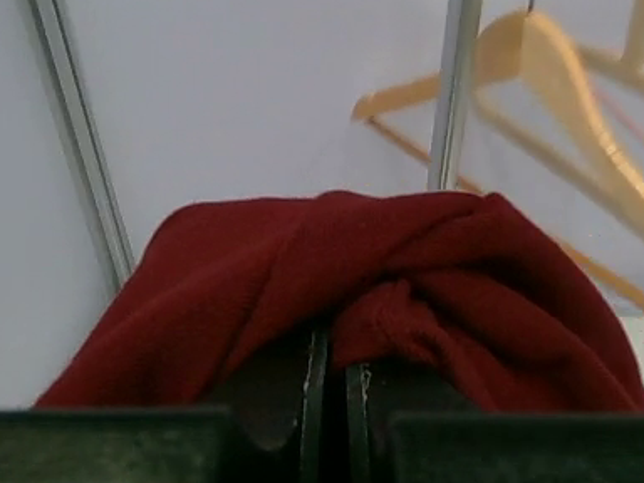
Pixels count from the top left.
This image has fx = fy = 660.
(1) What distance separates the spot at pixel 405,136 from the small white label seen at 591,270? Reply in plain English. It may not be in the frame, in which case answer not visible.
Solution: not visible
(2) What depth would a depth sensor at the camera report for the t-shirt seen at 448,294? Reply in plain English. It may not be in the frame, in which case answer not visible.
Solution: Somewhere near 102 mm.
